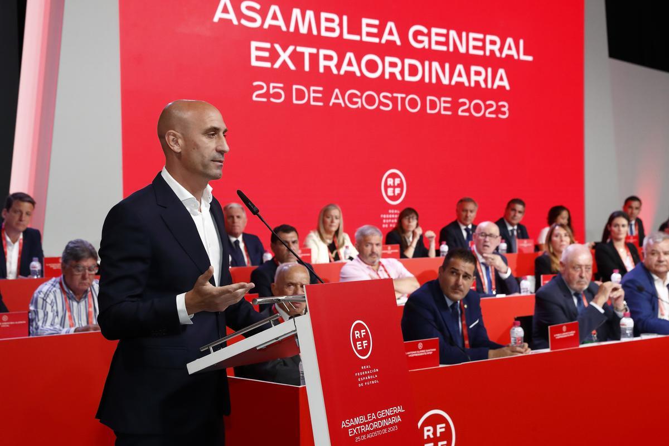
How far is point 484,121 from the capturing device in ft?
29.2

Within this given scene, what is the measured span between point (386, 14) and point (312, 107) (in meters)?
1.46

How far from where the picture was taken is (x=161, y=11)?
6832 mm

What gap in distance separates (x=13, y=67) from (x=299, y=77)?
2.83m

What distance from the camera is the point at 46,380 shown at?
112 inches

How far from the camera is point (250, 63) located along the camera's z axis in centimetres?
734

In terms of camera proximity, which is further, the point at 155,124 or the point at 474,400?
the point at 155,124

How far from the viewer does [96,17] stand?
655 cm

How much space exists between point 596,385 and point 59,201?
5.13 m

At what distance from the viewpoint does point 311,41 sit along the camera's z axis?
7.71m

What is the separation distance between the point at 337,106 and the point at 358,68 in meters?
0.51

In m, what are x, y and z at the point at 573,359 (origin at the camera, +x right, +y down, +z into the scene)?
(0.92, 0.53, 2.75)

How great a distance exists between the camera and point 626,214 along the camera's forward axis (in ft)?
22.4

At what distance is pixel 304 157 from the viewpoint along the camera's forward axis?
7719 mm

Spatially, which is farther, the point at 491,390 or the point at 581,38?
the point at 581,38

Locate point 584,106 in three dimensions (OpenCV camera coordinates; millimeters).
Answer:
(3419, -1597, 9797)

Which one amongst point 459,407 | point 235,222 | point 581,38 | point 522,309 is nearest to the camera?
point 459,407

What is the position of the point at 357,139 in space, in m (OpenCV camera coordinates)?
(0.25, -0.94, 8.06)

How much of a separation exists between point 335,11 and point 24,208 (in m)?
3.90

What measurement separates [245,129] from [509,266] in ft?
9.81

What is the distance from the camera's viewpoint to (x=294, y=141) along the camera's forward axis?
25.1ft

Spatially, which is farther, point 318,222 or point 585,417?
point 318,222

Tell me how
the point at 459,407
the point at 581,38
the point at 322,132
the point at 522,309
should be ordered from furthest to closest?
the point at 581,38
the point at 322,132
the point at 522,309
the point at 459,407
